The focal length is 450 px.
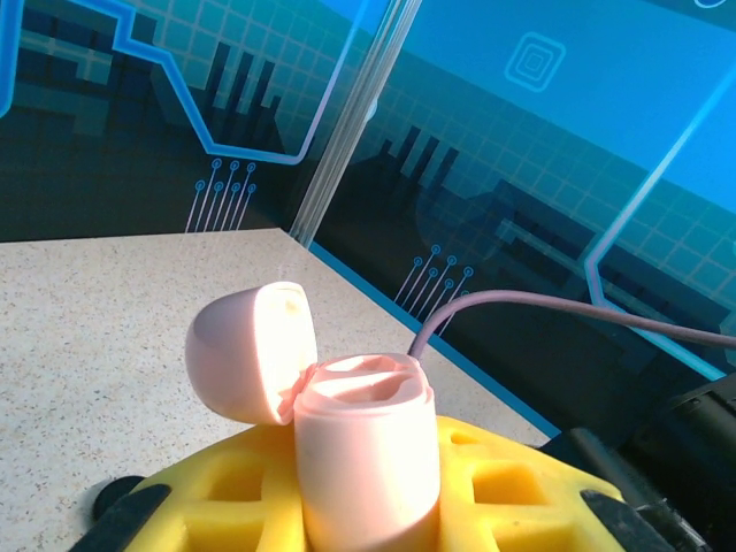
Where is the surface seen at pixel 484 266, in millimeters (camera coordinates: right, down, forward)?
(204, -16, 785)

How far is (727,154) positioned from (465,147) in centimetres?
36.7

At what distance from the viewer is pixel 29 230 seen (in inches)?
21.11

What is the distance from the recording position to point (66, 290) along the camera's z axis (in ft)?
1.635

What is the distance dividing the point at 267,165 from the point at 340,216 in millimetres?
199

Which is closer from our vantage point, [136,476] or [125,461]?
[136,476]

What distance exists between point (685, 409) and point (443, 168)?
2.105ft

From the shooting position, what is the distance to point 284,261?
0.804 m

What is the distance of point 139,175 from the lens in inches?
23.97

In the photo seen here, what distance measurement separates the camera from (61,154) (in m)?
0.516

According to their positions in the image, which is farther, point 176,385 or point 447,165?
point 447,165

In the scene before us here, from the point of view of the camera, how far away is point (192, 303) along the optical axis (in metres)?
0.583

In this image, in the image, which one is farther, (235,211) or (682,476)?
(235,211)

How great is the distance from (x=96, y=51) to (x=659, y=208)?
75.0cm

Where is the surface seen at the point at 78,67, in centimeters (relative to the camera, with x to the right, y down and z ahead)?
(-31.3, -22.6, 48.0)

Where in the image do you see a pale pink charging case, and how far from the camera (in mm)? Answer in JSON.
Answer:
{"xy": [368, 454], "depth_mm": 55}

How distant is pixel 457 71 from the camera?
30.18 inches

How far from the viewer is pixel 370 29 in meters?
0.791
